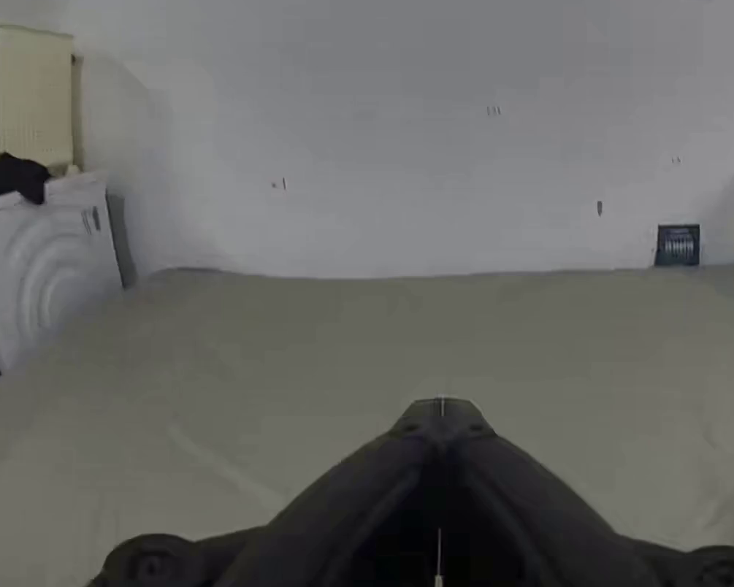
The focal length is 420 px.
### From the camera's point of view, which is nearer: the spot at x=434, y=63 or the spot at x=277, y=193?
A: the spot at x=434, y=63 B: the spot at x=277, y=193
A

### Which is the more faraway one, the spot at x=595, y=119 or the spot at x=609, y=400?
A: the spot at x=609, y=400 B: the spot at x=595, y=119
B

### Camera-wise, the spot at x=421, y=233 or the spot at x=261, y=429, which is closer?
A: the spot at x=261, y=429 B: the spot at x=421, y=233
A

